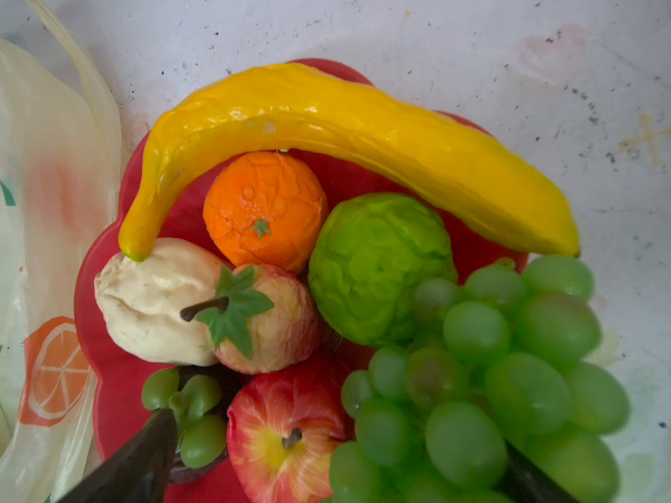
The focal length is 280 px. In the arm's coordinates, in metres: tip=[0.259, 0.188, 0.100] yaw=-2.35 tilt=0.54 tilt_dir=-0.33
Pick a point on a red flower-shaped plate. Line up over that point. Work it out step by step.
Red flower-shaped plate: at (103, 370)
Where the gripper would land: (330, 387)
Offset right in the picture ≈ -0.140 m
Offset up in the picture ≈ -0.006 m (as if seen from straight overhead; perspective puts the point's pixel above the landing spot)
Picture right, in the arm's axes = (cos(yaw), sin(yaw)) = (cos(-2.35), sin(-2.35)) = (-0.703, -0.711)
Picture up, in the arm's axes = (-sin(yaw), cos(yaw)) = (0.711, -0.703)
Move = offset right · picture right + offset up · picture up = -0.140 · (-0.703, -0.711) + (-0.006) · (0.711, -0.703) = (0.094, 0.104) m
Goal = tip + move = (0.259, 0.188) + (0.094, 0.104) = (0.353, 0.292) m
Length of the move = √(0.094² + 0.104²) = 0.140 m
Lined up before moving (within 0.02 m)? 0.140 ≥ 0.02, so no
